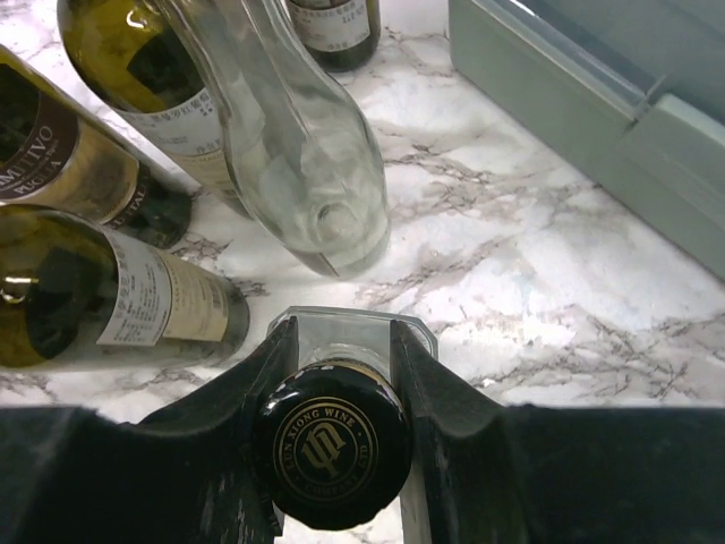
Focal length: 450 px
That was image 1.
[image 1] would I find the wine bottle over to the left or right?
left

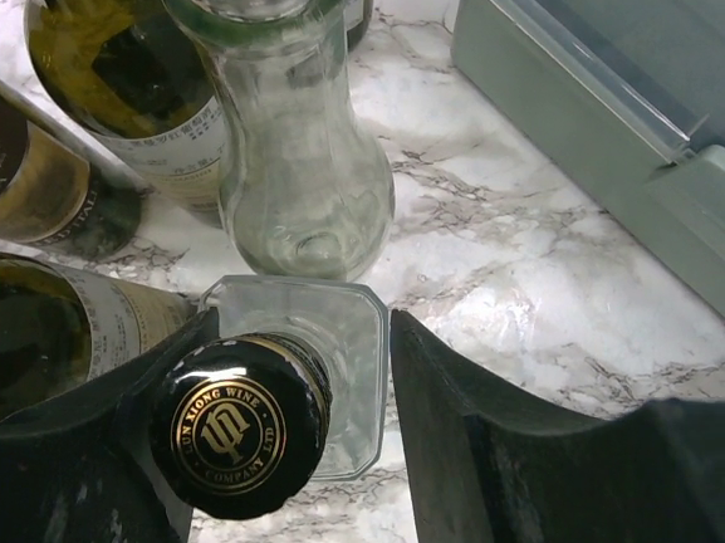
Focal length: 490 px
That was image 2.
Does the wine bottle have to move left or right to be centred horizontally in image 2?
right

